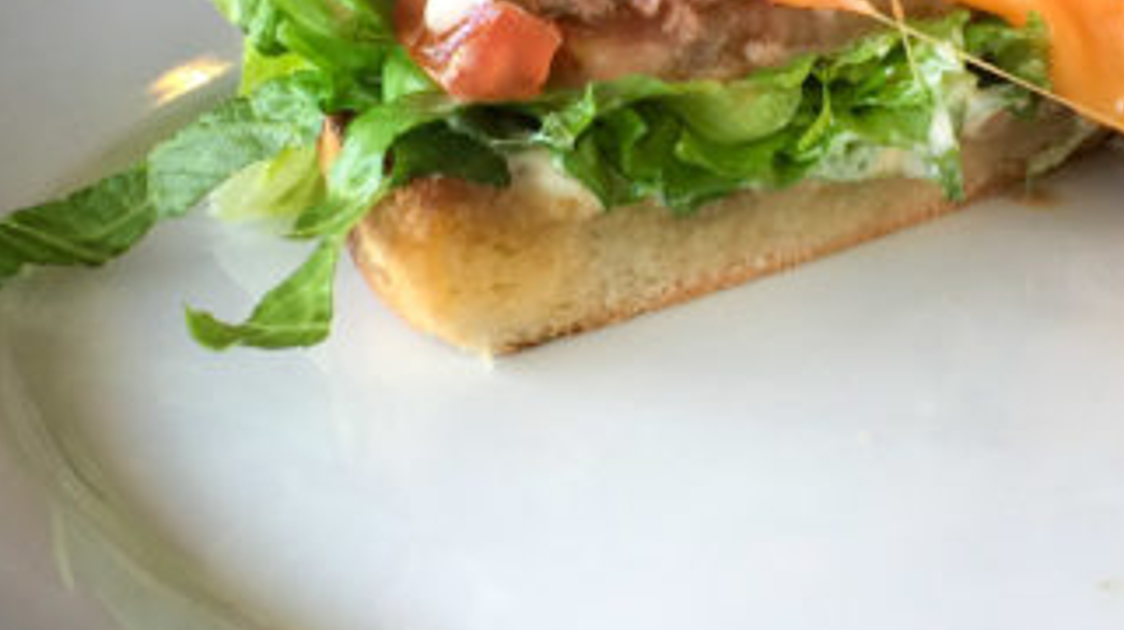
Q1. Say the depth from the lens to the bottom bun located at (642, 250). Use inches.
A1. Close to 12.9 in.

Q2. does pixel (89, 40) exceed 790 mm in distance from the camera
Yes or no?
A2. no

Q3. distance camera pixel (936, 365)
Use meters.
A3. Its depth is about 0.313 m.

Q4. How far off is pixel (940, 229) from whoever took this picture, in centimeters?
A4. That's 34.6 cm.

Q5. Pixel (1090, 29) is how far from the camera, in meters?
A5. I'd estimate 0.338 m.

